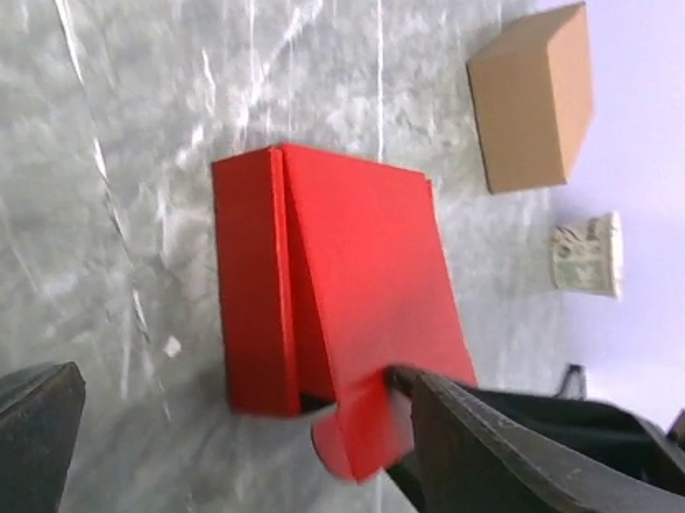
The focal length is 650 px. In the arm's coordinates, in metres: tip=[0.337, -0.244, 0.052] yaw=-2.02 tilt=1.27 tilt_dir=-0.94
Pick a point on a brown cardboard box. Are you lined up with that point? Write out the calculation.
Brown cardboard box: at (531, 76)
Going straight down, the gripper lands at: (121, 382)
Offset right in the picture ≈ 0.290 m
Offset up in the picture ≈ 0.195 m
Picture right, in the arm's axes = (cos(yaw), sin(yaw)) = (cos(-2.02), sin(-2.02)) = (-0.434, -0.901)
Picture up, in the arm's axes = (-sin(yaw), cos(yaw)) = (0.901, -0.434)
Move = offset right · picture right + offset up · picture up = 0.290 · (-0.434, -0.901) + 0.195 · (0.901, -0.434) = (0.050, -0.346) m
Goal = tip + move = (0.337, -0.244) + (0.050, -0.346) = (0.387, -0.590) m
Length of the move = √(0.050² + (-0.346)²) = 0.350 m
Lined up (within 0.02 m)? 0.350 ≥ 0.02, so no
